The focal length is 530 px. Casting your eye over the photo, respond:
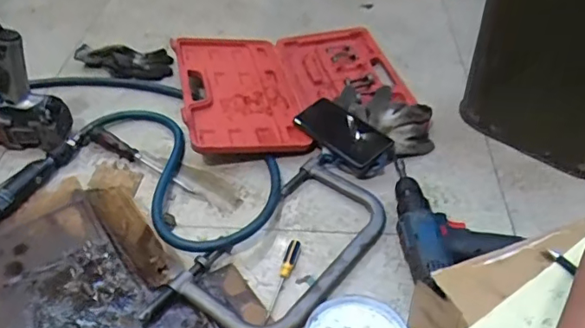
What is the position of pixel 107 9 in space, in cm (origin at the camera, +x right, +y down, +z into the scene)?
(-42.3, -35.2, 122.0)

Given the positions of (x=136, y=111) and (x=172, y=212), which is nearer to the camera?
(x=172, y=212)

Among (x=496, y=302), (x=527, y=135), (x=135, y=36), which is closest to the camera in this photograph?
(x=496, y=302)

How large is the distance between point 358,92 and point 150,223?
427 mm

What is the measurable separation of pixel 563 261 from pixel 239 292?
37.9 centimetres

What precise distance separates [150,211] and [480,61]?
2.035ft

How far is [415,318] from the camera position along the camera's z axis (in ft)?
2.00

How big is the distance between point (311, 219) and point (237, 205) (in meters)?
0.11

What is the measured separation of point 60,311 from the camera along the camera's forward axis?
664 millimetres

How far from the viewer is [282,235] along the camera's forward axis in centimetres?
74.8

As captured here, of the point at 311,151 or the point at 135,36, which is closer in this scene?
the point at 311,151

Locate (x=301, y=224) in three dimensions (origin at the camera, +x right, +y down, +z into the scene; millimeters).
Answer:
(13, 87, 765)

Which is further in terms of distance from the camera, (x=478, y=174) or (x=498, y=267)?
(x=478, y=174)

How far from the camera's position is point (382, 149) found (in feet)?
2.72

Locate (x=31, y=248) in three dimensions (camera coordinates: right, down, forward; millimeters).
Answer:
(-359, 117, 732)

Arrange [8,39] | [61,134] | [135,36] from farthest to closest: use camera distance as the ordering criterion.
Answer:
[135,36]
[61,134]
[8,39]

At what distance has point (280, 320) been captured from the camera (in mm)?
636

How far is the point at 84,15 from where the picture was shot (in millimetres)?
1217

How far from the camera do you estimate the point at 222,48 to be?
40.95 inches

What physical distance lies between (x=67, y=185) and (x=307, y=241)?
0.39 metres

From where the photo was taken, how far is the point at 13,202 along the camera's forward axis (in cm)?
77.6

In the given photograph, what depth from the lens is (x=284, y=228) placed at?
762 mm

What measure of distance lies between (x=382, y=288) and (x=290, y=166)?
0.822 feet
